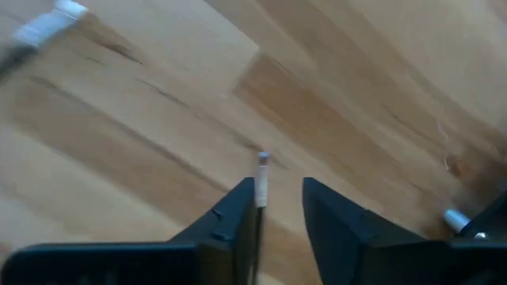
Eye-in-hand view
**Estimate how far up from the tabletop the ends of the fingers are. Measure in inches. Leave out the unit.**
2.5

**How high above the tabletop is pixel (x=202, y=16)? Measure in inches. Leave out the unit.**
0.0

